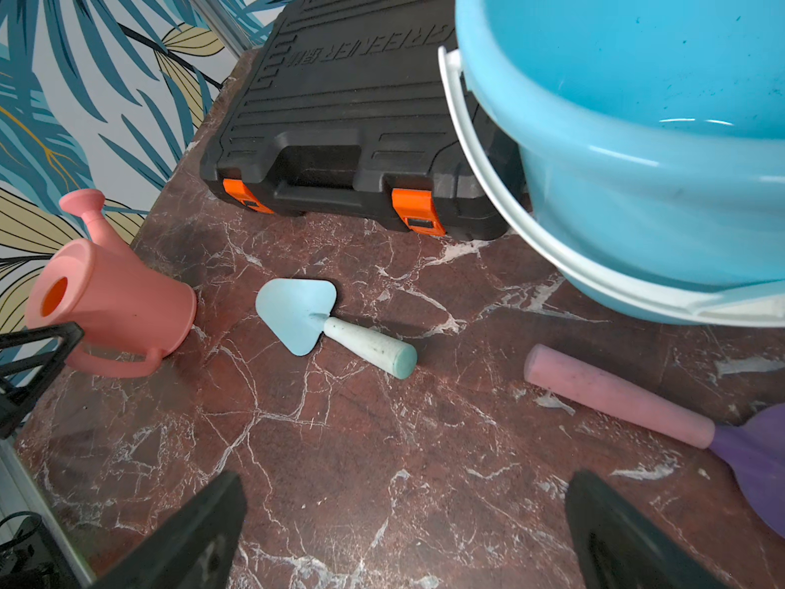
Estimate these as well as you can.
Where does the bucket near (x=766, y=121) sit relative to the end effector, in its frame, along all three axes? Report lengths in mm. No need to be exact.
241mm right, 84mm up, 189mm forward

How far forward, along the gripper's axis, is the pink handle near (x=559, y=373) from the tips of the jaws? Report lengths in mm. No need to be exact.
approx. 109mm

sideways move needed to align with the pink handle near (x=559, y=373)? Report lengths in mm. No need to be exact.
98mm right

